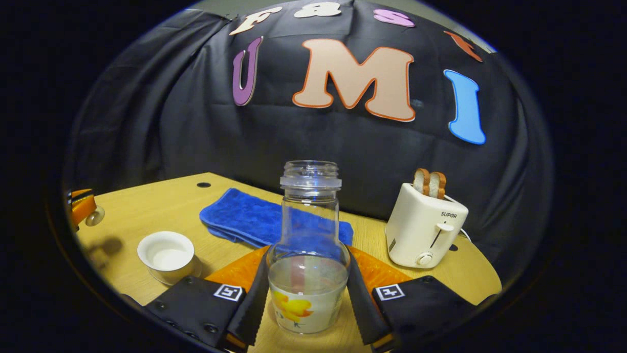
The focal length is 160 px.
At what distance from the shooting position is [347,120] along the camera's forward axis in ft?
1.323

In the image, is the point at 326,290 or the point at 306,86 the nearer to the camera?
the point at 326,290

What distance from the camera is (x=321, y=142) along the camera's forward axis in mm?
449

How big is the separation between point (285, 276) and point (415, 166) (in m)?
0.456

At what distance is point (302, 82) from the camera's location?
1.282 feet

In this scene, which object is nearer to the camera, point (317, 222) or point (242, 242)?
point (317, 222)

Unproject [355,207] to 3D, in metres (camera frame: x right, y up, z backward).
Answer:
(0.145, -0.118, -0.504)

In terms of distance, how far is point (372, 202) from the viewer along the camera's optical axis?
0.475m

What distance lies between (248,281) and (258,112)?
540 millimetres

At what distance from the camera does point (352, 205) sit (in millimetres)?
501

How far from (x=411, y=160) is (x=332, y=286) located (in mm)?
432

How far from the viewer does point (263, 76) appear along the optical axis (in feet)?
1.339

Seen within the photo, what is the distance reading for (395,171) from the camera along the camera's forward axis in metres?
0.412

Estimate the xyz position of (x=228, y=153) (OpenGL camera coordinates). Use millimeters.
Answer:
(-363, 116, -586)

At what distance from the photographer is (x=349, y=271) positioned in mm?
96

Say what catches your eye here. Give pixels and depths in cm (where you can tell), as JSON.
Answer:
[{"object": "cup", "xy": [167, 252]}, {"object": "white toaster", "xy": [425, 230], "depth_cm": 23.6}, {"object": "water bottle", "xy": [308, 255]}]

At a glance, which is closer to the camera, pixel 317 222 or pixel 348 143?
pixel 317 222

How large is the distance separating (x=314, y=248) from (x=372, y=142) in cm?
38.8
